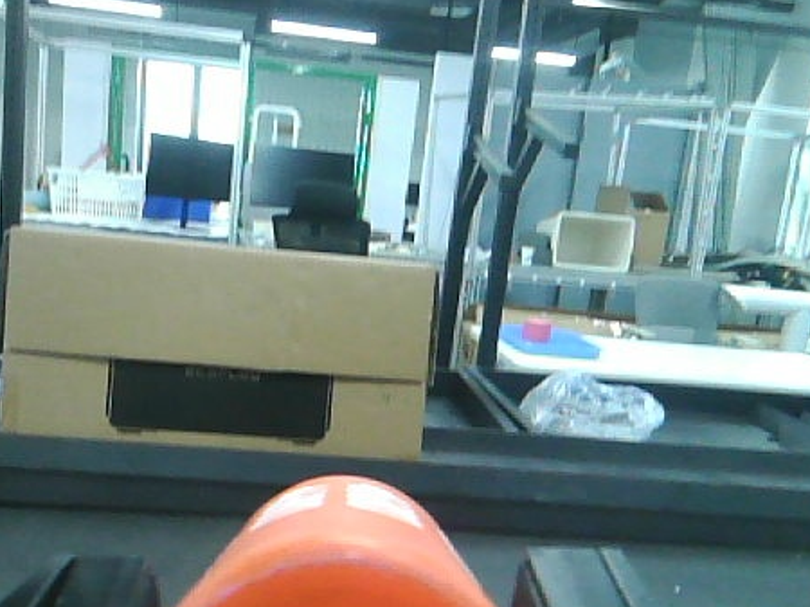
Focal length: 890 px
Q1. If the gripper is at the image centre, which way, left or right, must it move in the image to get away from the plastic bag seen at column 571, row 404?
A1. Left

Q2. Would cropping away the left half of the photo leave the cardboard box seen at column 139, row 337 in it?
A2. No

